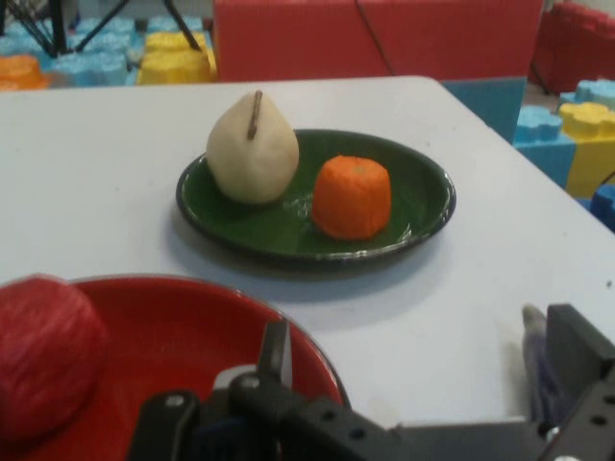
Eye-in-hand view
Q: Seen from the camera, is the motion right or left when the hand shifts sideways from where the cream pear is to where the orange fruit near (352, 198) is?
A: right
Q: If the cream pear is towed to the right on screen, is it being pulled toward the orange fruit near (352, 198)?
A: yes
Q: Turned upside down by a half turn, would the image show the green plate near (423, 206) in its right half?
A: no
